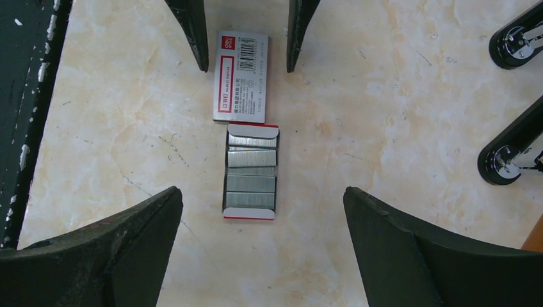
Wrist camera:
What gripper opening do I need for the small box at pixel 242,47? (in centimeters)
about 3.8 cm
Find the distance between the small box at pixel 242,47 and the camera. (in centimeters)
about 20.8 cm
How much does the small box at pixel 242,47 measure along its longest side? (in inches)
about 2.6 in
